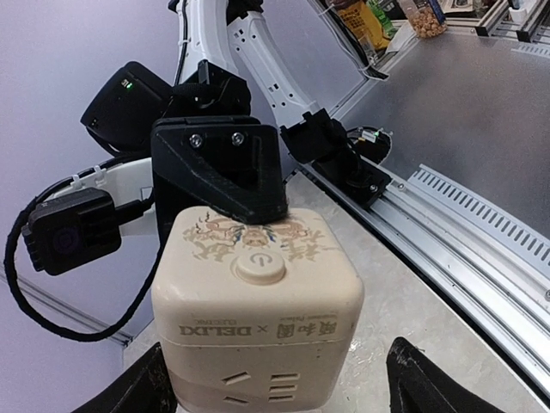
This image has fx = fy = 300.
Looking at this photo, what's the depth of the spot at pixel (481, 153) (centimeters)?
About 37.6 centimeters
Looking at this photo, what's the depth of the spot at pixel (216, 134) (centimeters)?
About 14.4 centimeters
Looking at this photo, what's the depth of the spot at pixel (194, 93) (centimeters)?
About 24.4 centimeters
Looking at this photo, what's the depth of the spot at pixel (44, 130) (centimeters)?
About 50.6 centimeters
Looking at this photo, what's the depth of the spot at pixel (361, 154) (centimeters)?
About 56.1 centimeters
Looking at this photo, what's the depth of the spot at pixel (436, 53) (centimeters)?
About 57.8 centimeters
